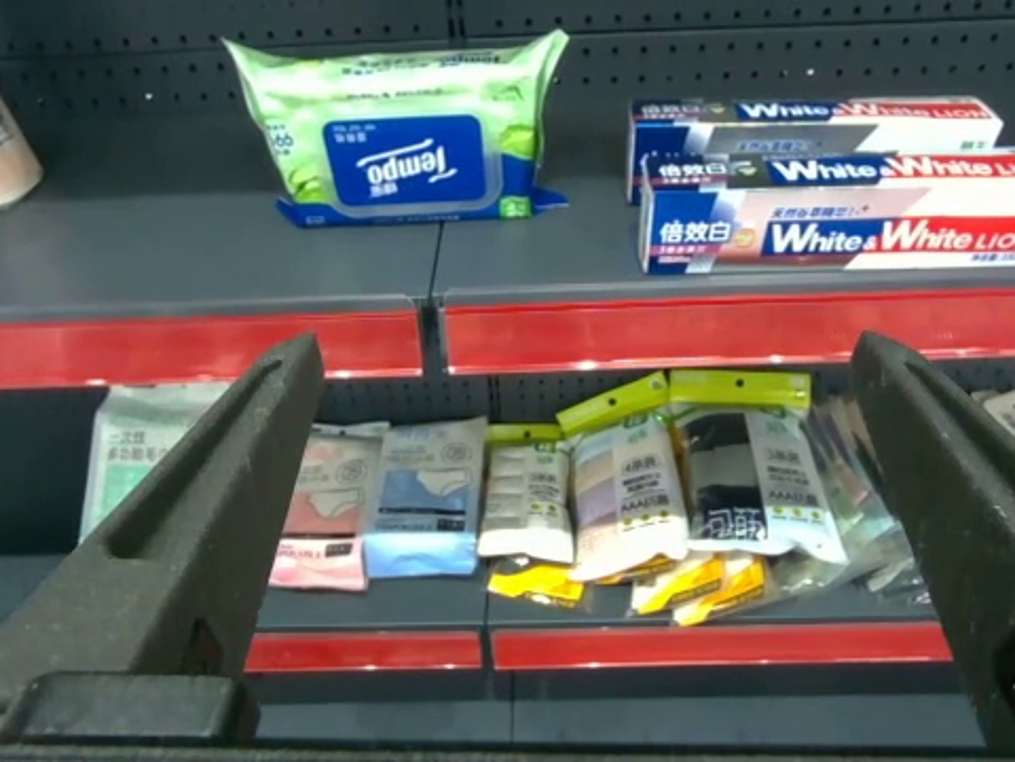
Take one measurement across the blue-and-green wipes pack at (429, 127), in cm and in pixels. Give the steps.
True size ≈ 16.4 cm
Edge pixels: (266, 133), (543, 124)
Size in pixels = √((543 − 266)² + (133 − 124)²) = 277 px
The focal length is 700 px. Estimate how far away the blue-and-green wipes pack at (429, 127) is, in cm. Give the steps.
Distance from the camera = focal length × true size ÷ size in pixels = 700 × 16.4 ÷ 277 = 41.4 cm
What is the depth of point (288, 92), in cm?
39.2
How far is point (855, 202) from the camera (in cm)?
36.5
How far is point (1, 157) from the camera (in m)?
0.483
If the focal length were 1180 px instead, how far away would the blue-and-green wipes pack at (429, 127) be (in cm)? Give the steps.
Distance from the camera = focal length × true size ÷ size in pixels = 1180 × 16.4 ÷ 277 = 69.9 cm
